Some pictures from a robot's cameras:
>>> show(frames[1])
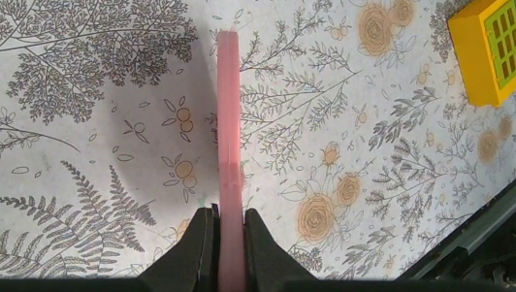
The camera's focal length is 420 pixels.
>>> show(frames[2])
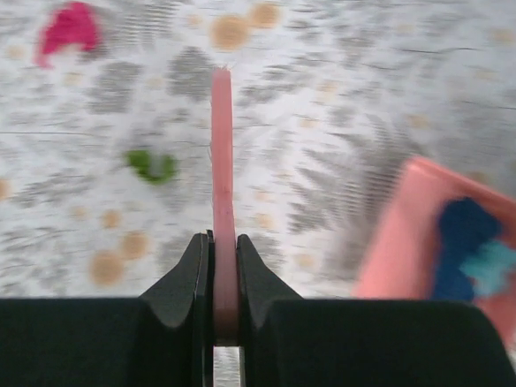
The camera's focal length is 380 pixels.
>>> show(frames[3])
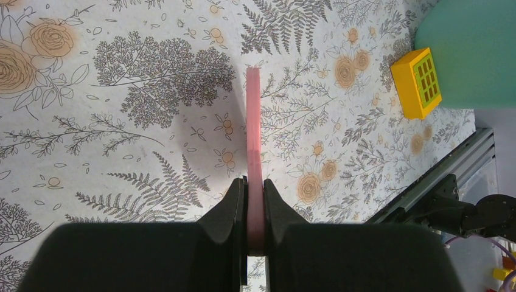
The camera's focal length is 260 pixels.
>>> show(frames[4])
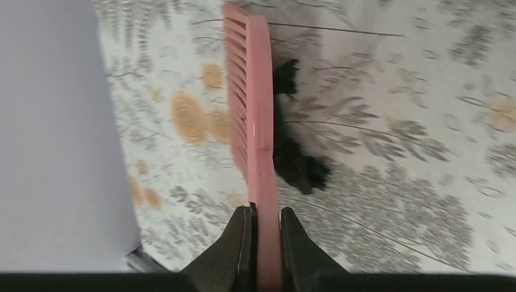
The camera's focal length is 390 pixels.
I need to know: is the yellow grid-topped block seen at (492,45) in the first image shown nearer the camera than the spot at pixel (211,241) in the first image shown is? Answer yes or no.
No.
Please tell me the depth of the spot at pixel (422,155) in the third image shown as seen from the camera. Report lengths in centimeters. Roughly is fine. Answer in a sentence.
The camera is 49 centimeters from the spot at pixel (422,155) in the third image shown.
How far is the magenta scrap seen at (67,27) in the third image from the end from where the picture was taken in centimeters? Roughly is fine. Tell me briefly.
41 centimeters from the camera.
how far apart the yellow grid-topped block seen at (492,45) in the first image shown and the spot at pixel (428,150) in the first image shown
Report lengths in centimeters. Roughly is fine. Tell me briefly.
Around 12 centimeters.
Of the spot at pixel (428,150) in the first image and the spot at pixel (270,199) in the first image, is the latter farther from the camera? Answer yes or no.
No.
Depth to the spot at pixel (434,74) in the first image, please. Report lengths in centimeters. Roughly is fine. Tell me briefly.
Around 43 centimeters.
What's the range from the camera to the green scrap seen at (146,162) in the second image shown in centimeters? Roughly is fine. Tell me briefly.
40 centimeters or so.
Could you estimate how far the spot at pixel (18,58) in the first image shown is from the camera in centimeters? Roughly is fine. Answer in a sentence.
The spot at pixel (18,58) in the first image shown sits about 22 centimeters away.
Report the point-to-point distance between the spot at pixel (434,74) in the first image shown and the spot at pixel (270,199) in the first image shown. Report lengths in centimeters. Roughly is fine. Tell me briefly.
Roughly 22 centimeters.
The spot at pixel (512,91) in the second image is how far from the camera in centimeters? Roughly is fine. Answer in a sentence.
It's 39 centimeters away.
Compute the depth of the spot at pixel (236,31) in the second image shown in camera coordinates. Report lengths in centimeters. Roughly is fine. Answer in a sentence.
It's about 40 centimeters away.
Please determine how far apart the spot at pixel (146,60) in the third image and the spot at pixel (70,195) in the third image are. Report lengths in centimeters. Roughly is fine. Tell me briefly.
Estimated: 14 centimeters.
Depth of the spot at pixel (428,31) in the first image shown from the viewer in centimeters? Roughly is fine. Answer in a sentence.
It's about 41 centimeters away.
